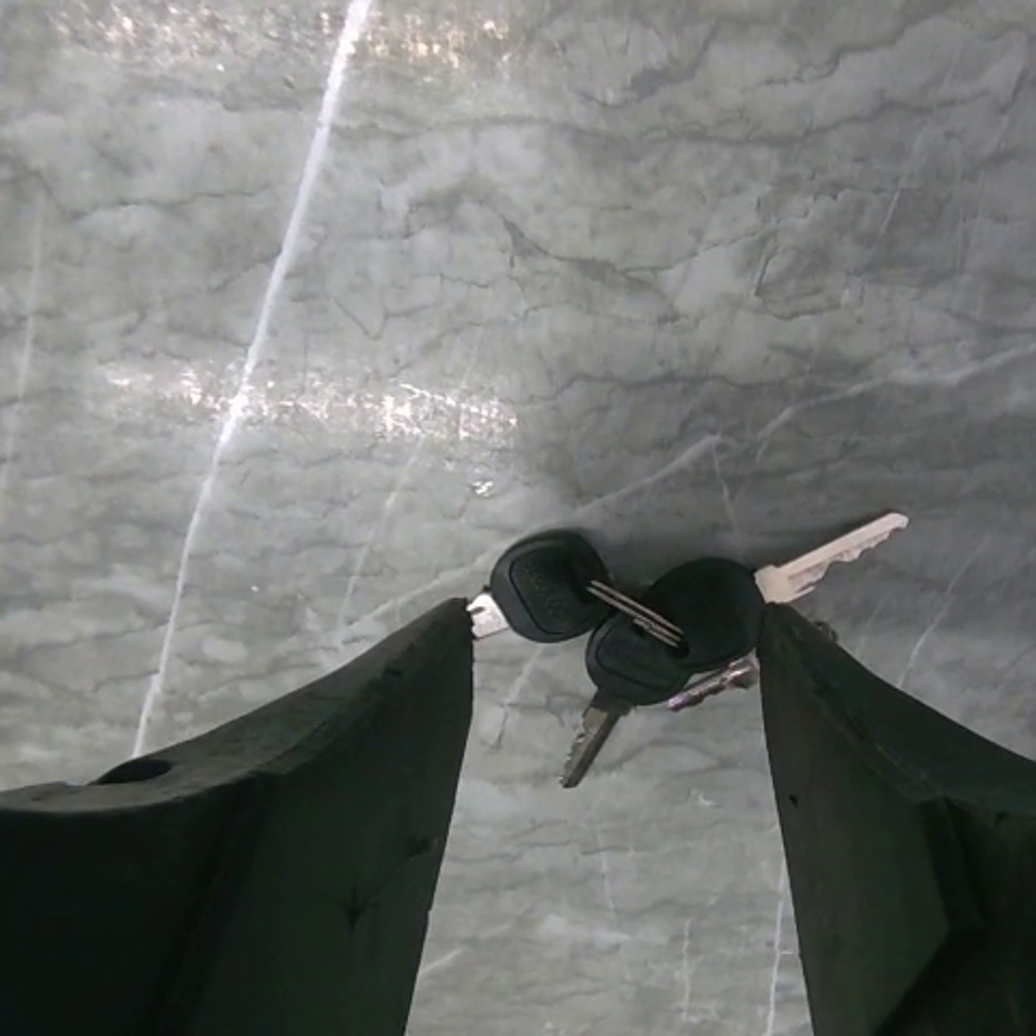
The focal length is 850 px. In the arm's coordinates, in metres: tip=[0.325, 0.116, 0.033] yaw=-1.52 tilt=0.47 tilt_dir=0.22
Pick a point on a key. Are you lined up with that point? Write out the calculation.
Key: pixel (538, 598)
Going straight down, the gripper lands at: (627, 560)
Error right in the picture: about -0.017 m
Error up in the picture: about -0.005 m
Picture right, in the arm's axes = (cos(yaw), sin(yaw)) = (cos(-1.52), sin(-1.52)) = (0.051, -0.999)
Picture up, in the arm's axes = (-sin(yaw), cos(yaw)) = (0.999, 0.051)
Move = error right * picture right + error up * picture up = -0.017 * (0.051, -0.999) + (-0.005) * (0.999, 0.051) = (-0.006, 0.017) m
Goal = tip + move = (0.325, 0.116) + (-0.006, 0.017) = (0.319, 0.133) m
Length of the move = sqrt((-0.006)^2 + 0.017^2) = 0.018 m
Lined up (within 0.02 m)? 0.018 < 0.02, so yes
